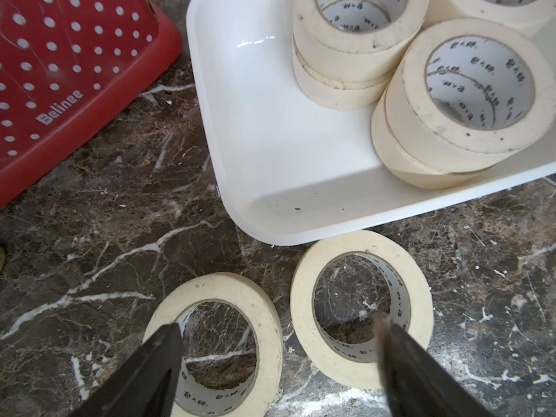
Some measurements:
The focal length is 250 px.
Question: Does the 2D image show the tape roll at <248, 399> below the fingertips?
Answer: yes

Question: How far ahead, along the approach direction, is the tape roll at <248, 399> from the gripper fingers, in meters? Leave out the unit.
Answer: 0.042

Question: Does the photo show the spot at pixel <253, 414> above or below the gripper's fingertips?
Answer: below

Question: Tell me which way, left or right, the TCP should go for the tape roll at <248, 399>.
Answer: left

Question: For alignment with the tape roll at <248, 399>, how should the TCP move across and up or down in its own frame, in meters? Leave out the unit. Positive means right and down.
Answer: -0.024, 0.131

